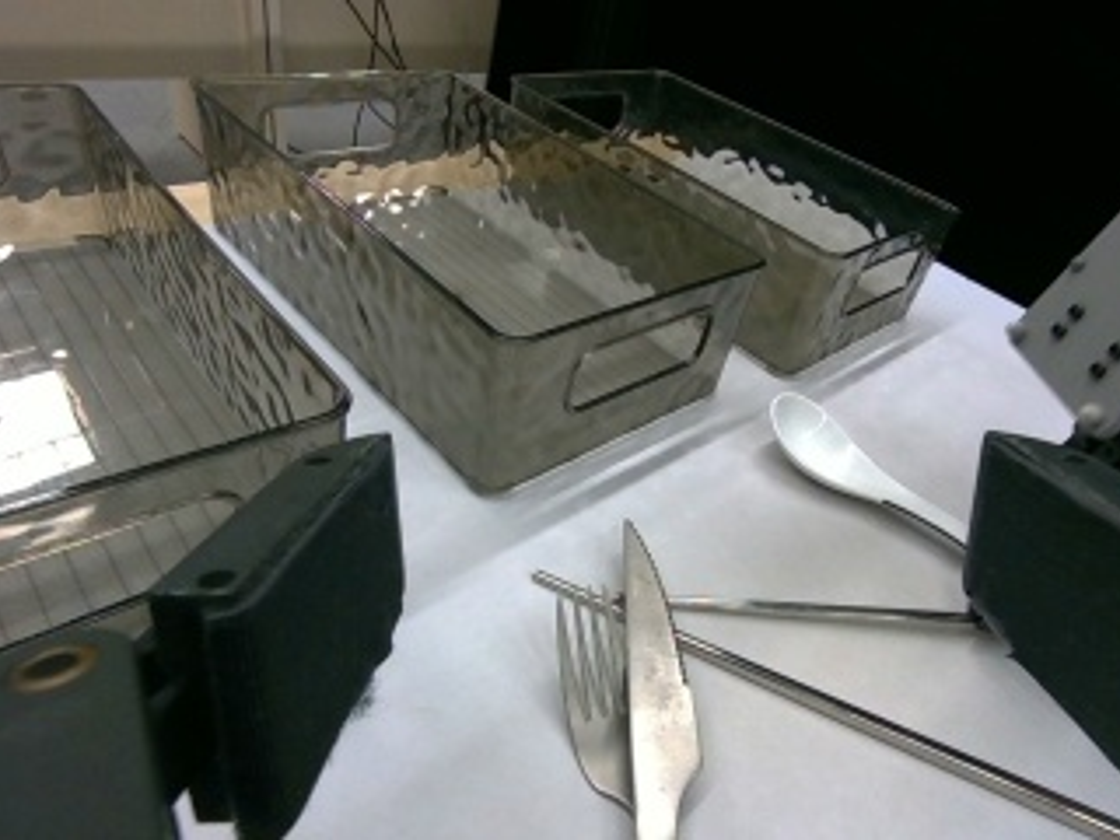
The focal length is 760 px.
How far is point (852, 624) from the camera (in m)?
0.290
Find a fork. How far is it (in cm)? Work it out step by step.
Position in the image: (593, 638)
Opposite edges: (564, 704), (623, 701)
Apparent size = √((623 - 564)² + (704 - 701)²) = 59 px
Actual size ≈ 1.9 cm
Depth = focal length × actual size / apparent size = 760 × 1.9 / 59 = 24.5 cm
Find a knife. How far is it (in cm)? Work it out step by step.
Position in the image: (659, 698)
Opposite edges: (628, 681), (684, 679)
Apparent size = √((684 - 628)² + (681 - 679)²) = 56 px
Actual size ≈ 1.8 cm
Depth = focal length × actual size / apparent size = 760 × 1.8 / 56 = 24.4 cm
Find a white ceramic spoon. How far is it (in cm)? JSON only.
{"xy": [820, 446], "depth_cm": 35.3}
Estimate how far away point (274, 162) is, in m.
0.331
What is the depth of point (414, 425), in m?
0.319
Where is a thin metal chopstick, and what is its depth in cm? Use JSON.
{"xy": [985, 775], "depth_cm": 24.7}
